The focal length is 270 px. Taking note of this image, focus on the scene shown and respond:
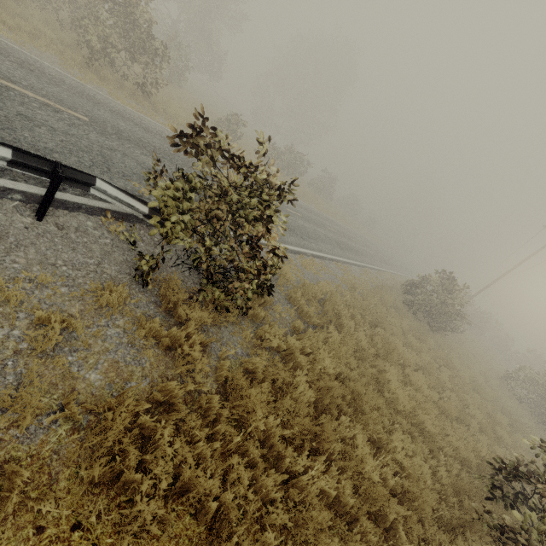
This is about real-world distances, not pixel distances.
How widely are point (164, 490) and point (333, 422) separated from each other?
9.56 feet

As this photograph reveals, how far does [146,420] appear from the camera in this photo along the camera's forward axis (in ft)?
9.39

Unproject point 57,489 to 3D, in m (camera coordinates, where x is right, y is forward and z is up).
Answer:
(-1.84, 2.33, -1.84)

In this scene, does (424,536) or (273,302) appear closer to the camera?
(424,536)

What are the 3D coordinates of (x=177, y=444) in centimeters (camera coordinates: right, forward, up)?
(-99, 283, -178)

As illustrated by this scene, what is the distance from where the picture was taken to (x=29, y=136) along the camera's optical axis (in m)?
5.02

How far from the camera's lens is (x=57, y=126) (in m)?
5.84

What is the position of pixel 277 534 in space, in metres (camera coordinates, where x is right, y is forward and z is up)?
(0.06, 3.23, -3.09)

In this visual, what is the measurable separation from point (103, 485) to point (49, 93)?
28.2 ft

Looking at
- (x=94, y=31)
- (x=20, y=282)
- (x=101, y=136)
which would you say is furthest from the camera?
(x=94, y=31)

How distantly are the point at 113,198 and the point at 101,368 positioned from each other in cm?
305

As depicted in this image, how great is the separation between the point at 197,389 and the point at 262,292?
2.15m

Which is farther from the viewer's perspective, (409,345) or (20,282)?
(409,345)

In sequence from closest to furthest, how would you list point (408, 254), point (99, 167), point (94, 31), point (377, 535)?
1. point (377, 535)
2. point (99, 167)
3. point (94, 31)
4. point (408, 254)

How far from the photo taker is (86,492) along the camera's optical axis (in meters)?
2.35

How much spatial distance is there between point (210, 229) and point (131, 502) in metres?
3.71

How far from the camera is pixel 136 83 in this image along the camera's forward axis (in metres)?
12.0

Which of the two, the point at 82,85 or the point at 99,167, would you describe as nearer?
the point at 99,167
